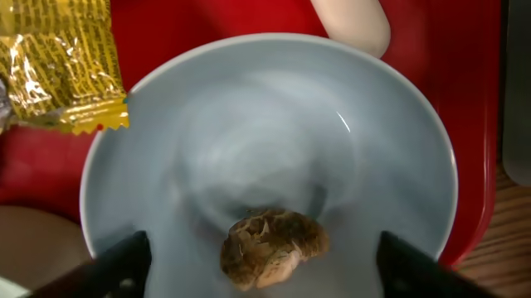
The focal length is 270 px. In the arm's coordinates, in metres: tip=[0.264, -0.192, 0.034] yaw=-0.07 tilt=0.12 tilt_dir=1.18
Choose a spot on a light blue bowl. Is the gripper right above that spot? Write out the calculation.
Light blue bowl: pixel (280, 122)
Spot straight below the gripper: (261, 205)
Gap right in the picture ≈ 0.010 m
Gap up in the picture ≈ 0.035 m
Picture right, in the arm's axes = (cos(yaw), sin(yaw)) = (cos(-0.07), sin(-0.07)) = (0.998, -0.070)
Picture up, in the arm's axes = (-sin(yaw), cos(yaw)) = (0.070, 0.998)
Move = gap right × picture right + gap up × picture up = 0.010 × (0.998, -0.070) + 0.035 × (0.070, 0.998) = (0.012, 0.034) m
Goal = tip + move = (0.264, -0.192) + (0.012, 0.034) = (0.276, -0.158) m
Distance to move = √(0.012² + 0.034²) = 0.036 m
Lined up (within 0.02 m)? 0.036 ≥ 0.02, so no
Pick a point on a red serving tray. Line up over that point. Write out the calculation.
Red serving tray: pixel (443, 52)
Spot straight below the gripper: (261, 205)
Gap right in the picture ≈ 0.078 m
Gap up in the picture ≈ 0.066 m
Picture right, in the arm's axes = (cos(yaw), sin(yaw)) = (cos(-0.07), sin(-0.07)) = (0.998, -0.070)
Picture up, in the arm's axes = (-sin(yaw), cos(yaw)) = (0.070, 0.998)
Move = gap right × picture right + gap up × picture up = 0.078 × (0.998, -0.070) + 0.066 × (0.070, 0.998) = (0.082, 0.060) m
Goal = tip + move = (0.264, -0.192) + (0.082, 0.060) = (0.346, -0.132) m
Distance to move = √(0.082² + 0.060²) = 0.102 m
Lined up before the move (within 0.02 m)? 0.102 ≥ 0.02, so no
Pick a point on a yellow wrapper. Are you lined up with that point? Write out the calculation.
Yellow wrapper: pixel (60, 69)
Spot straight below the gripper: (261, 205)
Gap right in the picture ≈ -0.048 m
Gap up in the picture ≈ 0.061 m
Picture right, in the arm's axes = (cos(yaw), sin(yaw)) = (cos(-0.07), sin(-0.07)) = (0.998, -0.070)
Picture up, in the arm's axes = (-sin(yaw), cos(yaw)) = (0.070, 0.998)
Move = gap right × picture right + gap up × picture up = -0.048 × (0.998, -0.070) + 0.061 × (0.070, 0.998) = (-0.044, 0.064) m
Goal = tip + move = (0.264, -0.192) + (-0.044, 0.064) = (0.220, -0.128) m
Distance to move = √((-0.044)² + 0.064²) = 0.078 m
Lined up (within 0.02 m)? 0.078 ≥ 0.02, so no
